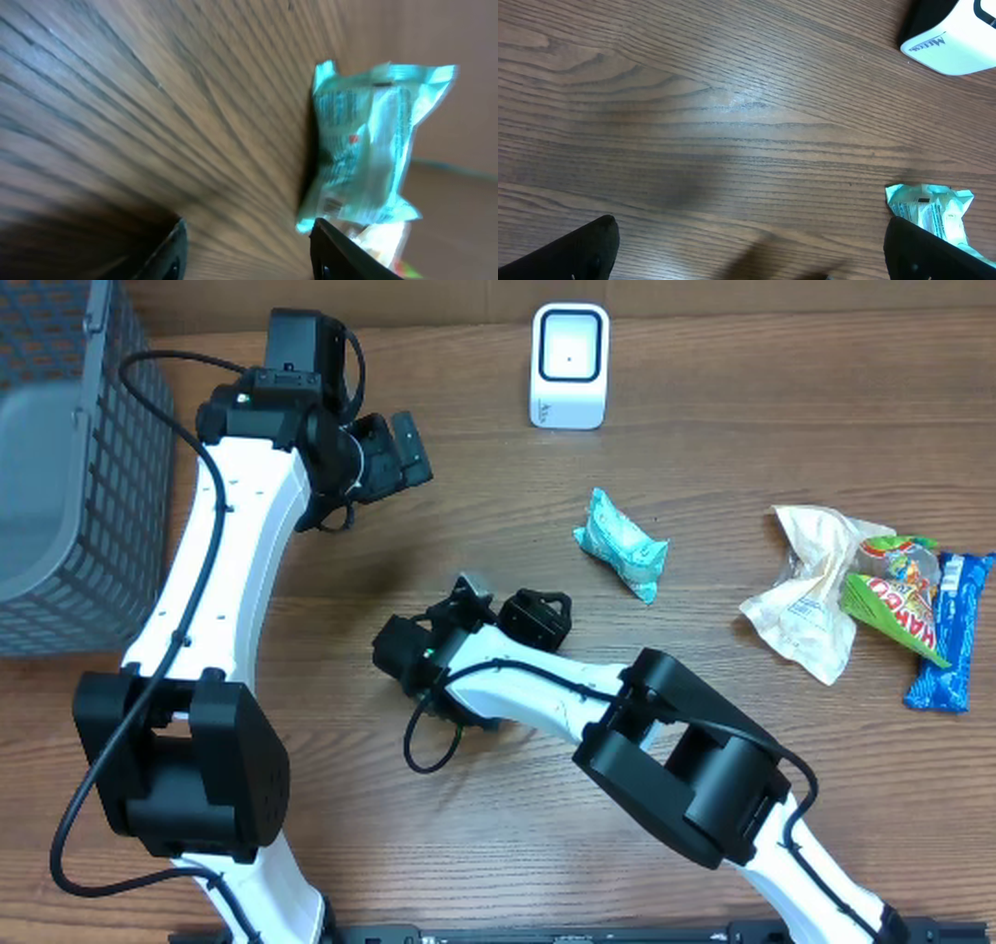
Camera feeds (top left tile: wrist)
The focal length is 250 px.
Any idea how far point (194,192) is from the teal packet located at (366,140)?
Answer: 4.3 in
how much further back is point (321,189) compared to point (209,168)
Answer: 3.1 in
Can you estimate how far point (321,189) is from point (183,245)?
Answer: 4.8 in
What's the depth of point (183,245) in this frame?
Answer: 3.7 in
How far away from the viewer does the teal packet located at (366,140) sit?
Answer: 6.1 in
